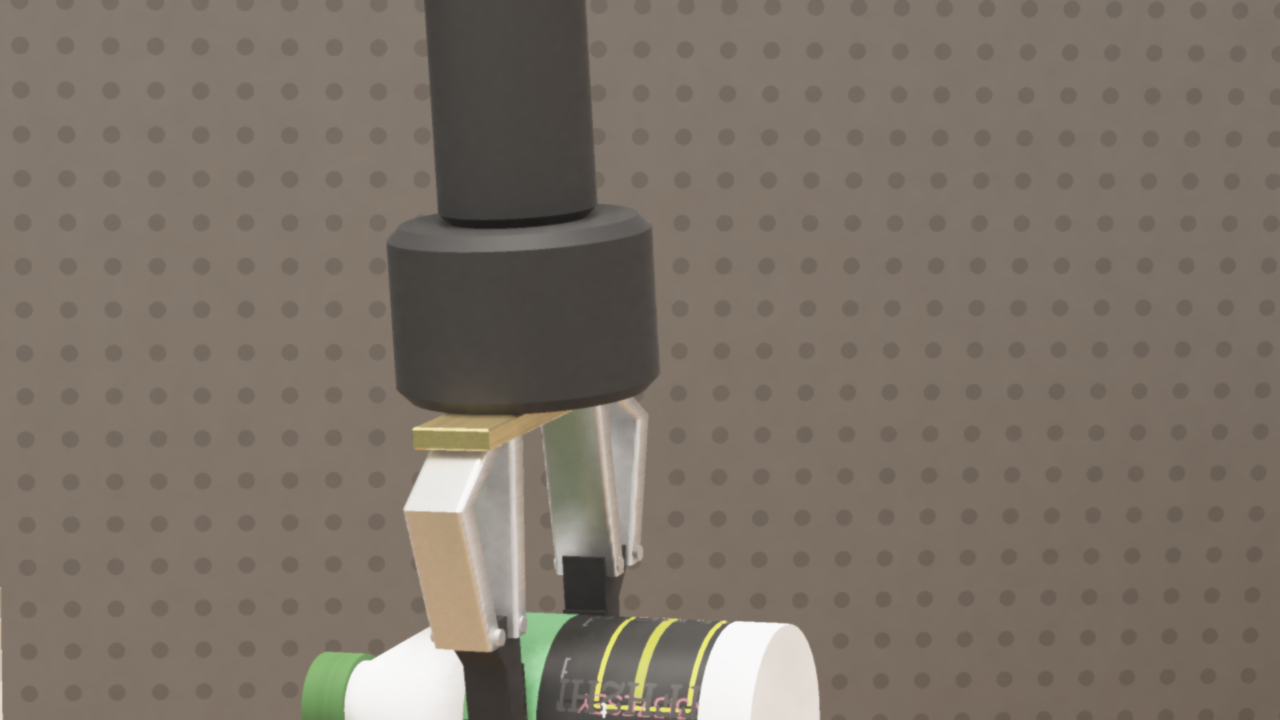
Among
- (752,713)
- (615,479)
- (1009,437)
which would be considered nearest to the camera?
(752,713)

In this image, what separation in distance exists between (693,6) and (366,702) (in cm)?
253.4

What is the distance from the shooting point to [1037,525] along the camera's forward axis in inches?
142.60

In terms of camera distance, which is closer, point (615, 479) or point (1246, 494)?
point (615, 479)

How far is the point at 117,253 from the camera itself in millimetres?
3459

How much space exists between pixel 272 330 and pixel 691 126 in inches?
18.53

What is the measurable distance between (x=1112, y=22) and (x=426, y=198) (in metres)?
0.72

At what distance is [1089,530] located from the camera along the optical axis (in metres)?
3.63

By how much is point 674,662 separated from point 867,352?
262.7 cm

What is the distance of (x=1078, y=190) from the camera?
3563 mm

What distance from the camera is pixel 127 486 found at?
350.2cm

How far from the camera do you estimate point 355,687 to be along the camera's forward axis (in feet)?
3.28

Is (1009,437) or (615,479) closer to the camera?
(615,479)

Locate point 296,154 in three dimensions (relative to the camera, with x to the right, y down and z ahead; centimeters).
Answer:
(-34.4, -20.6, 346.2)

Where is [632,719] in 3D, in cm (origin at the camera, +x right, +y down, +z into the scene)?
(-0.2, 9.9, 94.9)

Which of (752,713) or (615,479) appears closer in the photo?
(752,713)

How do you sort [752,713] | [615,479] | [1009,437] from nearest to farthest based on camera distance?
1. [752,713]
2. [615,479]
3. [1009,437]

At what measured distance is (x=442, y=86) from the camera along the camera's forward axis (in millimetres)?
946

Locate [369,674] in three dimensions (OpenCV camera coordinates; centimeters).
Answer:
(-7.8, 9.1, 99.7)

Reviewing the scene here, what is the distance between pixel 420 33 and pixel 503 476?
100.20 inches

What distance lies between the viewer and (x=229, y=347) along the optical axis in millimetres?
3489

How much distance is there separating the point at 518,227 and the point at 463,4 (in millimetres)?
62

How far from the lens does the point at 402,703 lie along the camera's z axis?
97.9 cm
